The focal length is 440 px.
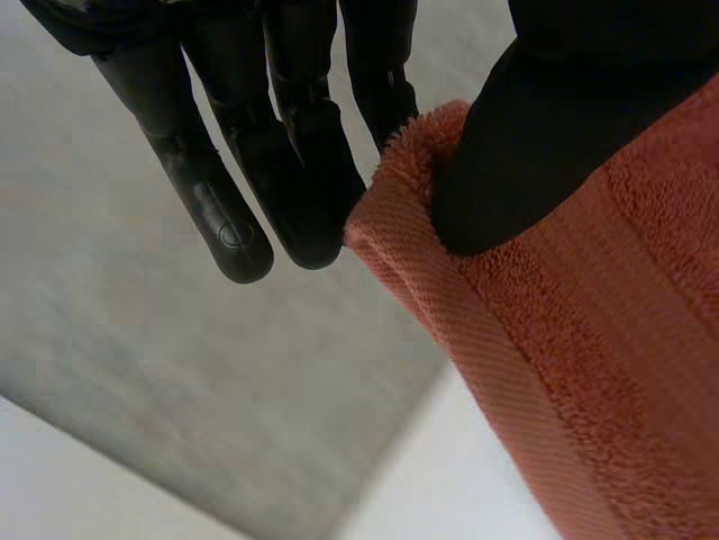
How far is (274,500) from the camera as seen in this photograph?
602 millimetres

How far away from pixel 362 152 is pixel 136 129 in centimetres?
28.6

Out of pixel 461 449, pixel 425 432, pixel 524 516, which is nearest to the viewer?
pixel 524 516

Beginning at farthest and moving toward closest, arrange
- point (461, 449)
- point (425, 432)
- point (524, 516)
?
point (425, 432), point (461, 449), point (524, 516)

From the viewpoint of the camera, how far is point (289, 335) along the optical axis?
0.589 metres

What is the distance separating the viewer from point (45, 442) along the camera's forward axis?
51.9 centimetres

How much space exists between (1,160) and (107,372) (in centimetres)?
29.0

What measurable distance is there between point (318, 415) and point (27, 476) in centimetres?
32.8

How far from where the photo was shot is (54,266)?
548 millimetres

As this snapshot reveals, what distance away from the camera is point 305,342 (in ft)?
1.941

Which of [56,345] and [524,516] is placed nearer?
[524,516]

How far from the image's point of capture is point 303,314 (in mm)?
589

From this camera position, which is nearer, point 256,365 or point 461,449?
point 461,449

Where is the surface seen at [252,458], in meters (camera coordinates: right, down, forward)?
(-0.147, 0.250, 0.594)

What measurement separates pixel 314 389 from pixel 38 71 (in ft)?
1.716

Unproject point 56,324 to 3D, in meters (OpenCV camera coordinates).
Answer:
(-0.384, 0.064, 0.553)

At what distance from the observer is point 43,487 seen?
0.465 meters

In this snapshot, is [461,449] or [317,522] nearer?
[461,449]

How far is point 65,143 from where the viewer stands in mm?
539

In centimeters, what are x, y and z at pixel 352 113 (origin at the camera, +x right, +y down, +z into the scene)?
(-1.1, -21.2, 58.1)

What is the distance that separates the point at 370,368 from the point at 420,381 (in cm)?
7.4

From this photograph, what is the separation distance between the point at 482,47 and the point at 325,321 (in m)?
0.426

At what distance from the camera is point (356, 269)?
59.4cm
